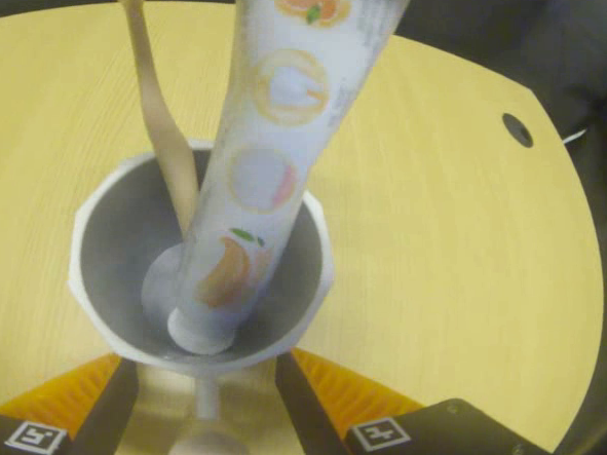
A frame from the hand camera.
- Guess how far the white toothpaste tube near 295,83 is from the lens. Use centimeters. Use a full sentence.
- The distance from the camera to the white toothpaste tube near 295,83 is 5.8 cm.
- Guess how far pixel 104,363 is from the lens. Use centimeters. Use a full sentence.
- The distance from the camera to pixel 104,363 is 11.1 cm.
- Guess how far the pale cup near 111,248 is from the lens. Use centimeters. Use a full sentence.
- The distance from the camera to the pale cup near 111,248 is 10.3 cm.
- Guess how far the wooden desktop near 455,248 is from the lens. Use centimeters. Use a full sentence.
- The distance from the camera to the wooden desktop near 455,248 is 24.4 cm.
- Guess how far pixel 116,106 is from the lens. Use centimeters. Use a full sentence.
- The distance from the camera to pixel 116,106 is 21.3 cm.
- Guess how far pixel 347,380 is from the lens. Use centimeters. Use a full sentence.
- The distance from the camera to pixel 347,380 is 11.8 cm.
